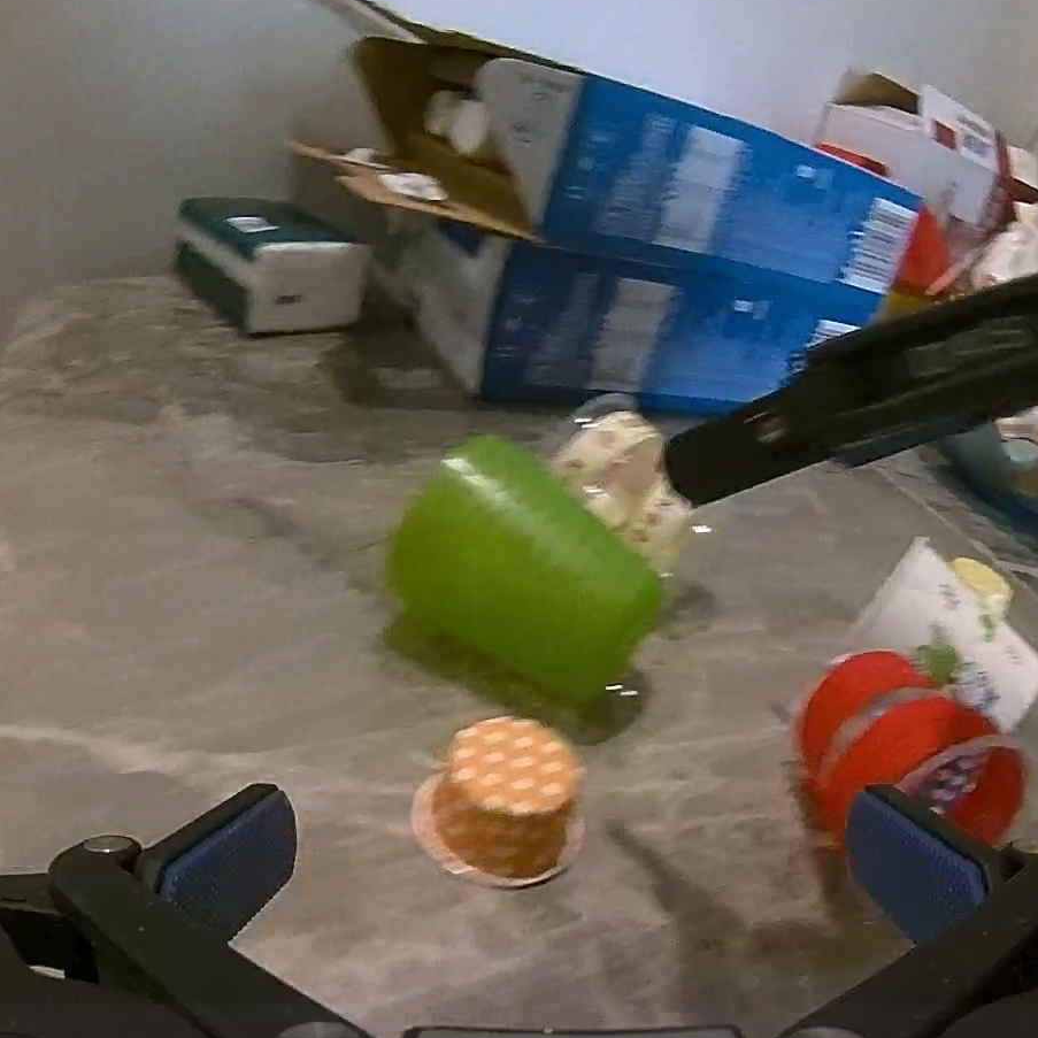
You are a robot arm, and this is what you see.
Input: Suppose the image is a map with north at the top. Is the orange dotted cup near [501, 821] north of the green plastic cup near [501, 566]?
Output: no
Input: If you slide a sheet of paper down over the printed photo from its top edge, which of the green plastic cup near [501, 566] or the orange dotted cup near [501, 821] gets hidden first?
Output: the green plastic cup
